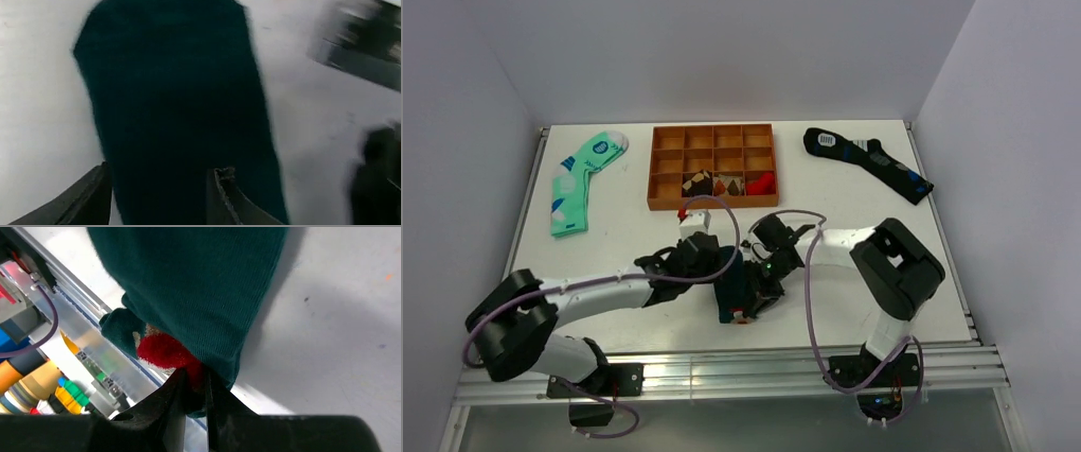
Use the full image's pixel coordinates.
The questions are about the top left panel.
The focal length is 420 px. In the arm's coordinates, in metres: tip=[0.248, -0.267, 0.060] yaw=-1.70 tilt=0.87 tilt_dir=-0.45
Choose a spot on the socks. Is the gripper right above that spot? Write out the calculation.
Socks: pixel (166, 81)
Going straight down, the gripper lands at: (126, 158)
Offset right in the image ≈ 0.018 m
Offset up in the image ≈ 0.035 m
Image right, in the arm's axes = (cos(yaw), sin(yaw)) = (cos(-1.70), sin(-1.70)) = (-0.129, -0.992)
Image up, in the arm's axes = (-sin(yaw), cos(yaw)) = (0.992, -0.129)
Move = offset right × image right + offset up × image up = 0.018 × (-0.129, -0.992) + 0.035 × (0.992, -0.129) = (0.032, -0.022) m
Target = tip + move = (0.248, -0.267) + (0.032, -0.022) = (0.280, -0.289) m
Length of the move = √(0.032² + (-0.022)²) = 0.039 m
Lined up (within 0.02 m)? 0.039 ≥ 0.02, so no
